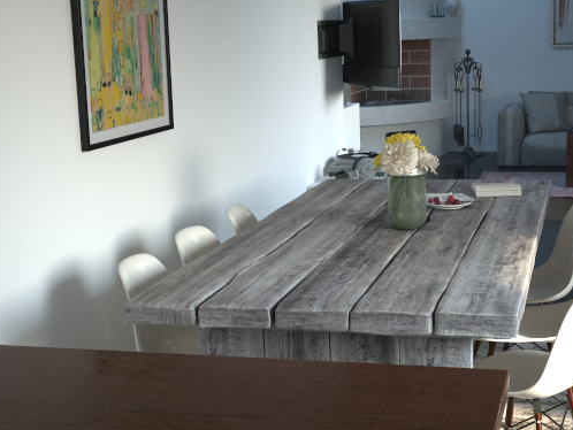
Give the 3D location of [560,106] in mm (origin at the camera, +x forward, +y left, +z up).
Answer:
(11019, -3006, 1192)

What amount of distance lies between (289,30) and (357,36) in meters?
1.26

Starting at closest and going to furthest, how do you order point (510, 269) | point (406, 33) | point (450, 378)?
point (450, 378)
point (510, 269)
point (406, 33)

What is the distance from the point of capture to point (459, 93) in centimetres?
1214

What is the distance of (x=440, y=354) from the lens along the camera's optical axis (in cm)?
297

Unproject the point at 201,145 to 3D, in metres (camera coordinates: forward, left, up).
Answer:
(4.96, 0.41, 0.34)

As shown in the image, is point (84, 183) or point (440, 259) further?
point (84, 183)

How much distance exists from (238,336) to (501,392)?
1.46 metres

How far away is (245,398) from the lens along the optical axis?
181 centimetres

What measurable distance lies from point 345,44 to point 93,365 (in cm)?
576

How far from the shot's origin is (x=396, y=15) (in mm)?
6926

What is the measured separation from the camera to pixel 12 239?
337cm

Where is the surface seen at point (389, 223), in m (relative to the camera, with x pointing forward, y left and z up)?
(4.00, -0.41, -0.03)

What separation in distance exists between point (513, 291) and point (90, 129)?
1.73m

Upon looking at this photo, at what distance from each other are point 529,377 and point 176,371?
170 cm

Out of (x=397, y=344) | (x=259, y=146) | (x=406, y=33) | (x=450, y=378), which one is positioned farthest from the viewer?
(x=406, y=33)

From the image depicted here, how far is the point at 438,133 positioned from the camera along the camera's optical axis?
11.9 m

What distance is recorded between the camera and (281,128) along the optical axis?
20.4 feet

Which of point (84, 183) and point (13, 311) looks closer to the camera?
point (13, 311)

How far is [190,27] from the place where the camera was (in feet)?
15.7

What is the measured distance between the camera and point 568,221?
4.35 metres

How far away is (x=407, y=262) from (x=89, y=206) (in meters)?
1.27
